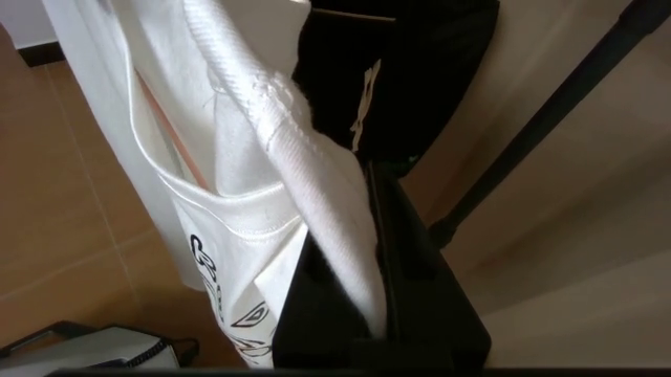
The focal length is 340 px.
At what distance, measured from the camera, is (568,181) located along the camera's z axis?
22.95 inches

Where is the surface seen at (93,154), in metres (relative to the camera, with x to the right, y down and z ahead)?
(-0.883, -0.130, 1.241)

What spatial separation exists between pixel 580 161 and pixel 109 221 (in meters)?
1.30

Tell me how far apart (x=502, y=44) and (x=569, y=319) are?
0.57 m

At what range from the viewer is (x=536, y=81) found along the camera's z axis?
0.57 metres

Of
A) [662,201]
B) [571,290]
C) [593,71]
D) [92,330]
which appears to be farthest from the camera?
[92,330]

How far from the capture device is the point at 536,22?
538 mm

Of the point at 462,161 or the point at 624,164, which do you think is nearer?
the point at 624,164

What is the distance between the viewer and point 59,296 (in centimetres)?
99.0

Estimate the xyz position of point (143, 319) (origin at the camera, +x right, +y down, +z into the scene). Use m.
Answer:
(-0.565, 0.389, 1.001)

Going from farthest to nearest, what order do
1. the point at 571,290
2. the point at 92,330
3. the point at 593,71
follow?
1. the point at 92,330
2. the point at 571,290
3. the point at 593,71

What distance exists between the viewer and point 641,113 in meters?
0.46

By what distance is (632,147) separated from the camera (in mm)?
482

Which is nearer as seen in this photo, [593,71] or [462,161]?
[593,71]

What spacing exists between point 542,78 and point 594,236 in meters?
0.28

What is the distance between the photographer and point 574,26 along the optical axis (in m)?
0.49

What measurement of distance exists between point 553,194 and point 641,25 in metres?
0.48

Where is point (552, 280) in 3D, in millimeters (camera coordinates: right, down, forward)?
(450, 186, 690)

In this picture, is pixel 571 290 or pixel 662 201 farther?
pixel 571 290

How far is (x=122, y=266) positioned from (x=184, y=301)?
0.23 metres

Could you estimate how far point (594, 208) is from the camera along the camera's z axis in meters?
0.56

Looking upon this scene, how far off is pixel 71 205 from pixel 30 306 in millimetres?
326

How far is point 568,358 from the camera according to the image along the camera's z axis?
72.1 cm
